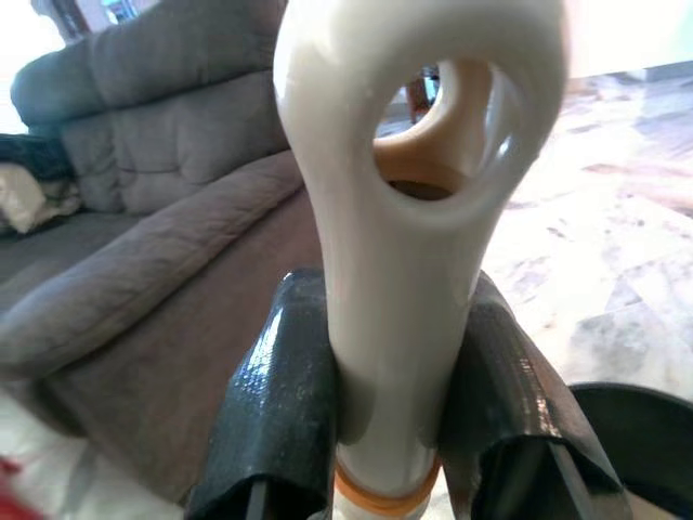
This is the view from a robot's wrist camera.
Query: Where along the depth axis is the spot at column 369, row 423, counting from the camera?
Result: I'd say 71 millimetres.
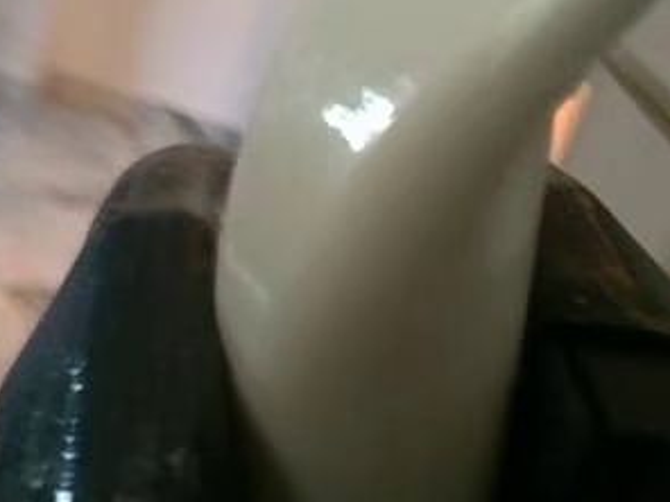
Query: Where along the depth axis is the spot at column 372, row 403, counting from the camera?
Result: I'd say 59 millimetres.
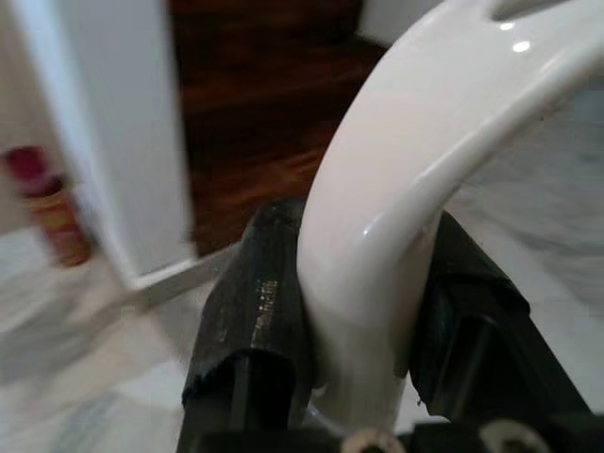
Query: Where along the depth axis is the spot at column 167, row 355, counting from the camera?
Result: I'd say 838 millimetres.
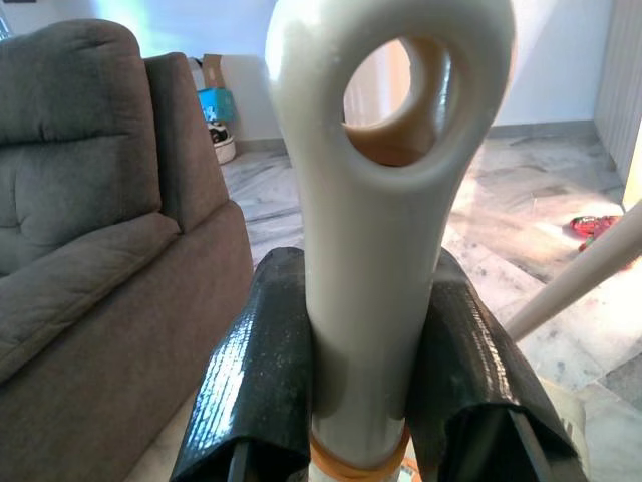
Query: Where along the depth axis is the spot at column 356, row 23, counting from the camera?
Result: I'd say 64 millimetres.
